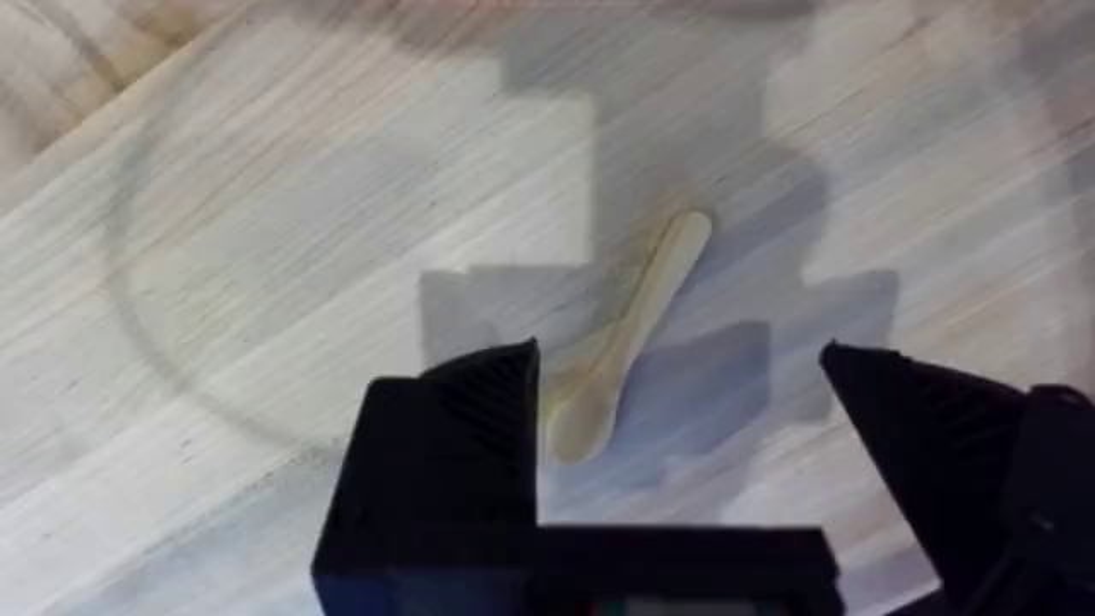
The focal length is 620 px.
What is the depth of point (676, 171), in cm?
21.8
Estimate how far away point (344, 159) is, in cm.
21.1
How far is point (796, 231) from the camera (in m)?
0.228
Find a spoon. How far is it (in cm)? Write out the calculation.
Pixel: (584, 413)
Endpoints: (562, 461), (686, 211)
Size in the image = √((686 - 562)² + (461 - 211)²) = 279 px
True size ≈ 10.9 cm
Distance = focal length · true size / size in the image = 620 · 10.9 / 279 = 24.2 cm
